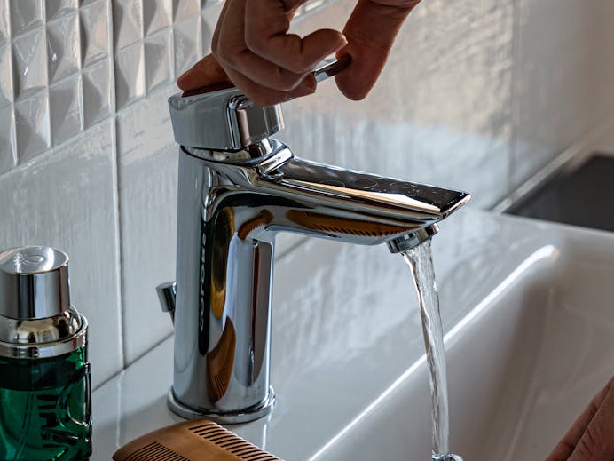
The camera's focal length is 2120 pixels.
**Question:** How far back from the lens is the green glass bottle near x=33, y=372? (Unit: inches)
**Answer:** about 31.5 in

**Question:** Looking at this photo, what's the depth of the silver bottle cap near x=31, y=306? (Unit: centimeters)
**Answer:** about 79.1 cm

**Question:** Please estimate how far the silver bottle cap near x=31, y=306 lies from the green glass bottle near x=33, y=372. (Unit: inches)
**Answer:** about 1.0 in

